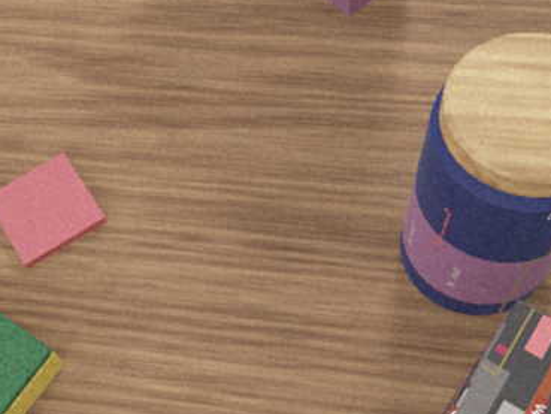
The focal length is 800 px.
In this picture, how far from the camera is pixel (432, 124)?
approximately 36.3 centimeters
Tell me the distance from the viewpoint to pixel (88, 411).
approximately 43.6 centimeters
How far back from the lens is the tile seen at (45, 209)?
approximately 49.1 centimeters
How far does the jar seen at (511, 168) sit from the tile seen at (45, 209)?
approximately 28.9 centimeters
